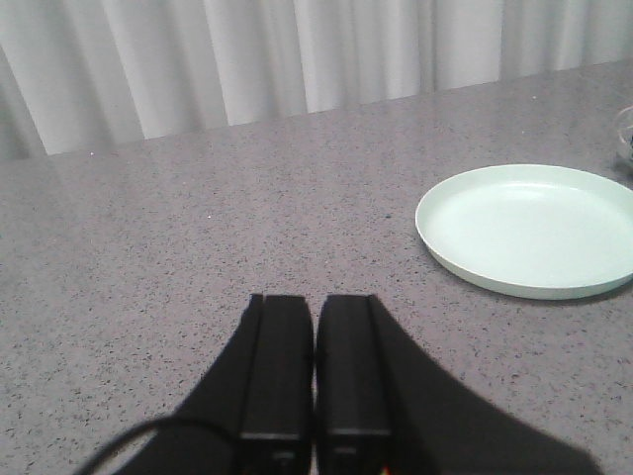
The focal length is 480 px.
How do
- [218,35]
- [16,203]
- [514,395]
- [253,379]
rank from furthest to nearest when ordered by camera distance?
[218,35] > [16,203] > [514,395] > [253,379]

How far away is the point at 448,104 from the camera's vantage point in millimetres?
711

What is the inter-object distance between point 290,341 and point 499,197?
0.413 meters

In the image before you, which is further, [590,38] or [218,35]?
[590,38]

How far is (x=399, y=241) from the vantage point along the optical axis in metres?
0.430

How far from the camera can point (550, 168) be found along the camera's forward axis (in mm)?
464

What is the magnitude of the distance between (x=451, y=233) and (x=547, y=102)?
1.158 feet

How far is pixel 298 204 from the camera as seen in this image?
20.21 inches

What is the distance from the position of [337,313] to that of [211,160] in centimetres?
56.9

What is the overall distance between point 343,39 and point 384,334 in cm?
69.3

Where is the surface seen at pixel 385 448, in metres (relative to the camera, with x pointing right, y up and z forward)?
(0.011, -0.037, 0.077)

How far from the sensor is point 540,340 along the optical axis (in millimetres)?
315

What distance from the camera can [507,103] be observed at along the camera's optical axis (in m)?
0.685

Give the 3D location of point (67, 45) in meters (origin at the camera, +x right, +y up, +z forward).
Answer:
(-0.359, 0.245, 0.704)

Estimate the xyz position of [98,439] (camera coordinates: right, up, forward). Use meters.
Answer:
(-0.133, -0.137, 0.298)

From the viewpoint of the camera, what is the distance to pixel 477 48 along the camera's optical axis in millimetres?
734

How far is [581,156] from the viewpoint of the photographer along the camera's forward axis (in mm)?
518

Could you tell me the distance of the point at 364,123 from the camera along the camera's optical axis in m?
0.692

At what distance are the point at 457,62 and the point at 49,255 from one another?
0.615 m

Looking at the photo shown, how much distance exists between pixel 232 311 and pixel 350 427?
1.036ft

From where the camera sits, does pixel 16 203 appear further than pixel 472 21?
No

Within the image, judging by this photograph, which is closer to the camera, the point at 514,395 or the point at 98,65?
the point at 514,395

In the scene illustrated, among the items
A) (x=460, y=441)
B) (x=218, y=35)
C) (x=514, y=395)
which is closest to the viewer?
(x=460, y=441)
